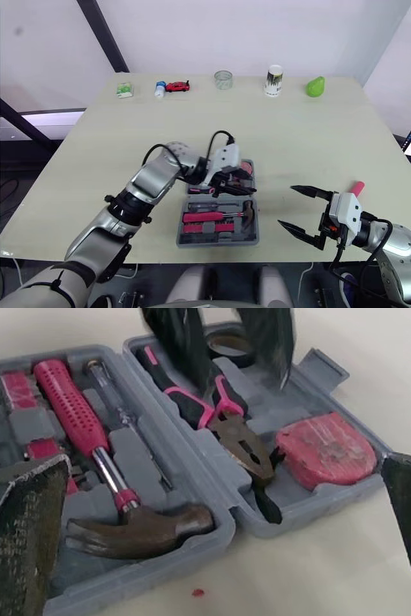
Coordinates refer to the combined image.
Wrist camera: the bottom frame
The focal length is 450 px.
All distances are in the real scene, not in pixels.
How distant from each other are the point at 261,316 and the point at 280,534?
118mm

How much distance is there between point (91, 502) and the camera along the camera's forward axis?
0.24 meters

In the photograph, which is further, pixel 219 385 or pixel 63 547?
pixel 219 385

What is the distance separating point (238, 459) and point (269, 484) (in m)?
0.02

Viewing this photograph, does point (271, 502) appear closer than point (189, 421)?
Yes

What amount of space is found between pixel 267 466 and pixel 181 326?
0.406ft

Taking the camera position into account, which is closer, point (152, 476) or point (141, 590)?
point (141, 590)

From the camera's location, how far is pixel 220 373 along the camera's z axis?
0.34 m

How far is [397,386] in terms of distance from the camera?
383 mm

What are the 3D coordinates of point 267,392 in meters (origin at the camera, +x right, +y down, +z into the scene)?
(0.046, -0.052, 0.339)

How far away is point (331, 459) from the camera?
11.11 inches

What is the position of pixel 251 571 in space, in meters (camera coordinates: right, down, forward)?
(0.023, 0.057, 0.238)

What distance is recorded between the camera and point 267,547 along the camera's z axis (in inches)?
9.85

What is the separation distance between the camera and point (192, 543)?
9.03 inches

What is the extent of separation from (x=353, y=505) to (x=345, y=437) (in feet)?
0.15

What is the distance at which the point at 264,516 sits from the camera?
0.819 feet

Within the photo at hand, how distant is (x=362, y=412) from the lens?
0.35 m
